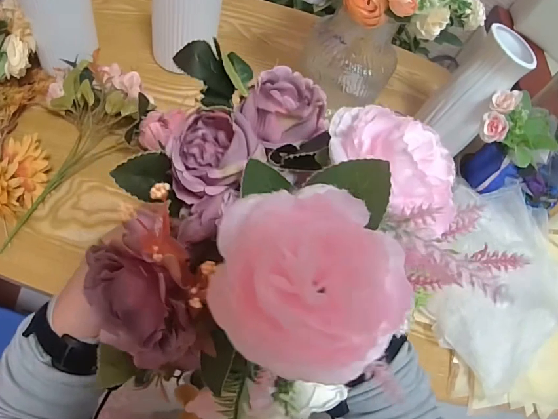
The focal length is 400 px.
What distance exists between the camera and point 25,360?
0.254 meters

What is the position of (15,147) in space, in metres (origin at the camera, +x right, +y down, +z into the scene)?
(-0.335, -0.088, 0.432)

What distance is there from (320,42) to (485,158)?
1.003 feet

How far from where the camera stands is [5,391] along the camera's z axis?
25.4cm

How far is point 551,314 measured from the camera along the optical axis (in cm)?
47.1

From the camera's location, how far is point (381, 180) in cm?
13.6

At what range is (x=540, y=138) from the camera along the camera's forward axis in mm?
477

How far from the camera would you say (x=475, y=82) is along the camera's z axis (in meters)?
0.478

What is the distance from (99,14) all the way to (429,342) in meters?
0.744

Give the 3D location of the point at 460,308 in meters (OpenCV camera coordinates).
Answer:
(0.238, 0.122, 0.471)

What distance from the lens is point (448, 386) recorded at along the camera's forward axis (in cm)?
46.0

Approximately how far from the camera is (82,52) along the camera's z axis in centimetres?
47.7

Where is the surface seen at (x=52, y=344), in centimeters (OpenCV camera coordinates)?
(-17.2, 10.2, 25.8)

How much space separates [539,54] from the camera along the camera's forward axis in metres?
1.340
